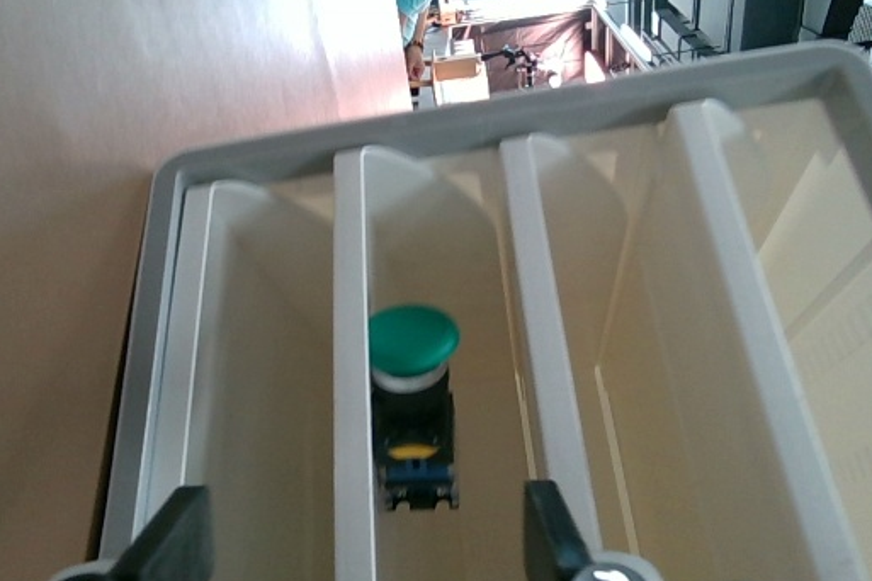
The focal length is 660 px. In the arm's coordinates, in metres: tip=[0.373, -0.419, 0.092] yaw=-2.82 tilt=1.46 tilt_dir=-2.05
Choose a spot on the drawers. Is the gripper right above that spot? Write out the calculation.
Drawers: at (364, 566)
Spot straight below the gripper: (9, 531)
Offset right in the picture ≈ 0.042 m
Offset up in the picture ≈ -0.003 m
Picture right, in the arm's axes = (cos(yaw), sin(yaw)) = (cos(-2.82), sin(-2.82)) = (-0.949, -0.316)
Picture up, in the arm's axes = (-sin(yaw), cos(yaw)) = (0.316, -0.949)
Move = offset right × picture right + offset up × picture up = 0.042 × (-0.949, -0.316) + (-0.003) × (0.316, -0.949) = (-0.041, -0.010) m
Target = tip + move = (0.373, -0.419) + (-0.041, -0.010) = (0.332, -0.429) m
Length of the move = √((-0.041)² + (-0.010)²) = 0.042 m
Lined up (within 0.02 m)? 0.042 ≥ 0.02, so no
